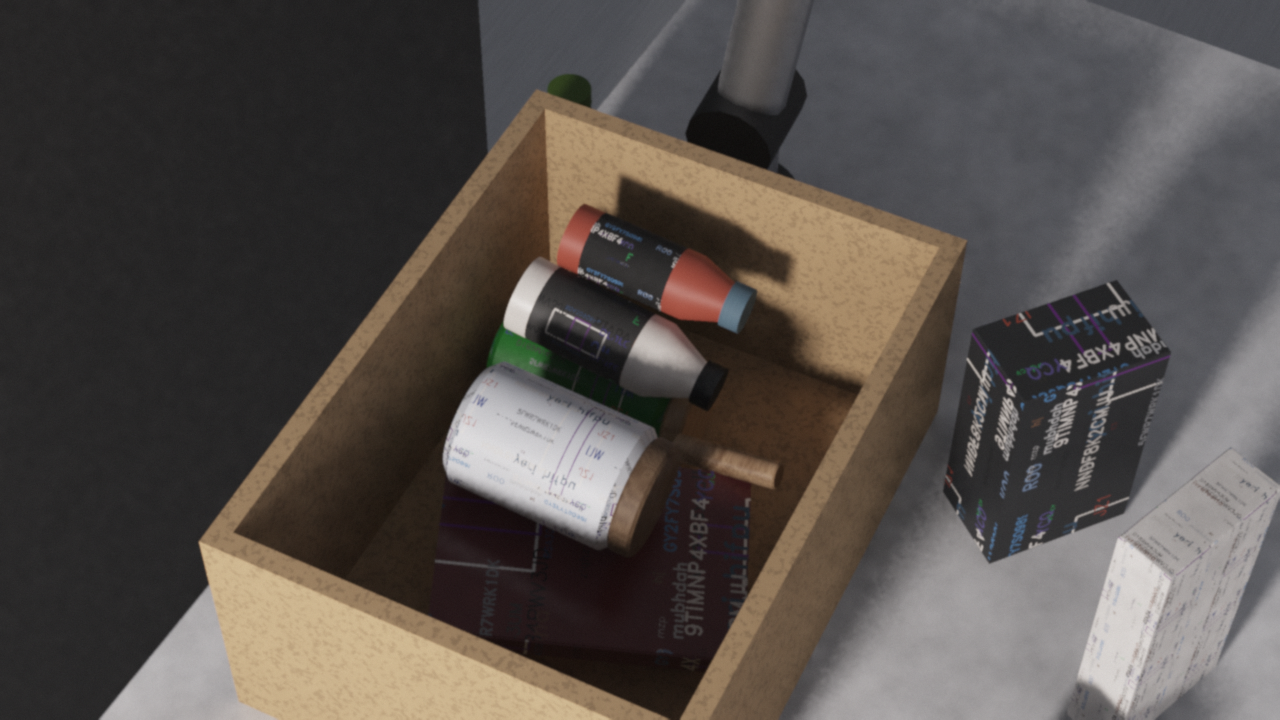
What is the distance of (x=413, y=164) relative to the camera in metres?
2.205

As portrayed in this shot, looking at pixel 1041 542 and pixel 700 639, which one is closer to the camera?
pixel 700 639

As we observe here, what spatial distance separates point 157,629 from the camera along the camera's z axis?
2104 millimetres

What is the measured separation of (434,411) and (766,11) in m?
0.335

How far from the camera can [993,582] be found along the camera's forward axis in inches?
57.11

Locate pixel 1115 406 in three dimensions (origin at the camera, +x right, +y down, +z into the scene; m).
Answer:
(0.287, 0.028, 1.377)

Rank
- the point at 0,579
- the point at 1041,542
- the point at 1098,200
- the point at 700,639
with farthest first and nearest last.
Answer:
the point at 0,579 > the point at 1098,200 > the point at 1041,542 > the point at 700,639

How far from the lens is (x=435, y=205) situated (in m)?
2.287

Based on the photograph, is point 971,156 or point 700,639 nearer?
point 700,639

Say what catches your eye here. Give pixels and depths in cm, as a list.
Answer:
- box (1174,592): 124.6 cm
- jar (560,459): 132.8 cm

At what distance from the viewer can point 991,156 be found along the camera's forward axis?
1.691 meters

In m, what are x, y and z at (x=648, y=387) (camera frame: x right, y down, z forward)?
(0.005, 0.017, 1.425)

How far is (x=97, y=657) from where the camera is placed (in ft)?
6.631

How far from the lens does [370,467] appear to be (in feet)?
4.653

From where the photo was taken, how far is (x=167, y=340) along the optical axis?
1.914 m

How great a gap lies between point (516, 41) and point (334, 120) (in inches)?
33.34

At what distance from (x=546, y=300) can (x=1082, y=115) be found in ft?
1.673

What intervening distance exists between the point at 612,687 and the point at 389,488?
0.645 ft
